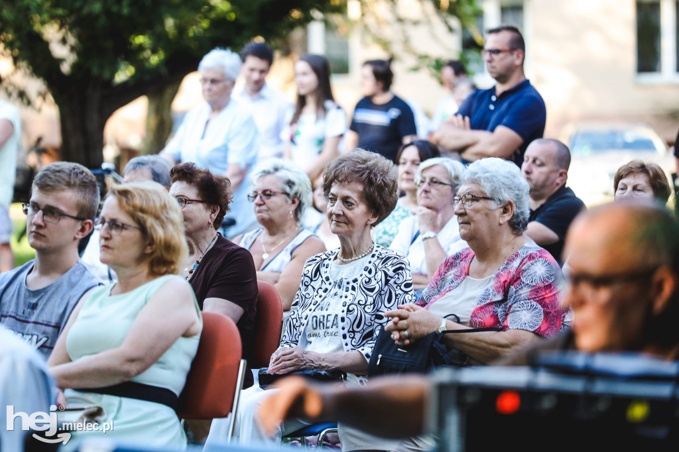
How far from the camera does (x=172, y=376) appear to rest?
5.70 meters

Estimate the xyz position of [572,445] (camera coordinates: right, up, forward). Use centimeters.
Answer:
(47, -44, 312)

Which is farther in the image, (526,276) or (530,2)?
(530,2)

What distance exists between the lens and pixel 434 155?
11.6 metres

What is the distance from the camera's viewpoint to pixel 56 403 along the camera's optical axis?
17.4ft

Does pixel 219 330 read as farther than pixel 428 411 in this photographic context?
Yes

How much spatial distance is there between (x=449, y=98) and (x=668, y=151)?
5875mm

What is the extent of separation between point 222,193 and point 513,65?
10.1 ft

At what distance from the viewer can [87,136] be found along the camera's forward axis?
21469 millimetres

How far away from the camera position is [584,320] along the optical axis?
3557mm

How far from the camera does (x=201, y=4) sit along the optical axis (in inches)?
749

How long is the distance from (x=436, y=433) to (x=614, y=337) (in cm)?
46

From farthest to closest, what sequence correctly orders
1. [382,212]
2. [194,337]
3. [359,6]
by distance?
[359,6], [382,212], [194,337]

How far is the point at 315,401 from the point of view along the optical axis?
11.7ft

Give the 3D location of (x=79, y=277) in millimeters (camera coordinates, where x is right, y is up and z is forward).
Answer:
(-1187, -234, 7137)

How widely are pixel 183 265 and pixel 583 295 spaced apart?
2837 millimetres

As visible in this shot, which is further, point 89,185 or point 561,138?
point 561,138

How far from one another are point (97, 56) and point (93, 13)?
1.20 meters

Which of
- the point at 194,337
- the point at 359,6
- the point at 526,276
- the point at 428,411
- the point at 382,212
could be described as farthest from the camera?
the point at 359,6

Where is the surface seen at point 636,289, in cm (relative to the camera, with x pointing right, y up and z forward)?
(66, -14, 346)

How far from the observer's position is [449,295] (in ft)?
24.6

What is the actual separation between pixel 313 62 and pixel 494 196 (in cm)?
664

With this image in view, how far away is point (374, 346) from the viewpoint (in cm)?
687
